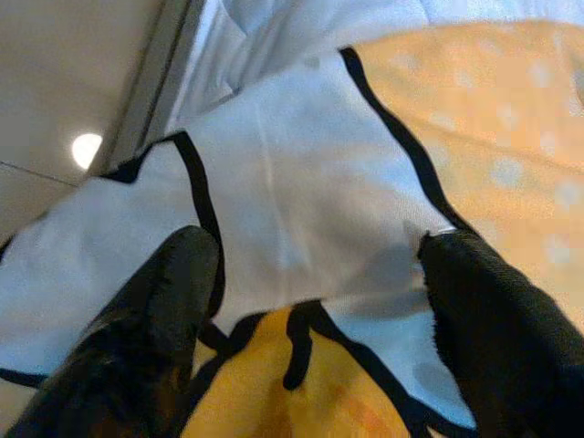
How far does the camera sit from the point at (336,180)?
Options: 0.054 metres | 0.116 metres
0.116 metres
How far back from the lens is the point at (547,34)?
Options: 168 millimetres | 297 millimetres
168 millimetres
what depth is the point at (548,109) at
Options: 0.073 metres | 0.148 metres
0.148 metres
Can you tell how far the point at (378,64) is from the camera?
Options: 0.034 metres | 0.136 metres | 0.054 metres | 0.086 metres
0.136 metres
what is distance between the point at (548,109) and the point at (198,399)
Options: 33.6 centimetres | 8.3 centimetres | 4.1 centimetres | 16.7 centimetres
16.7 centimetres
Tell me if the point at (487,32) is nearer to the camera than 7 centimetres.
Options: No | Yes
No
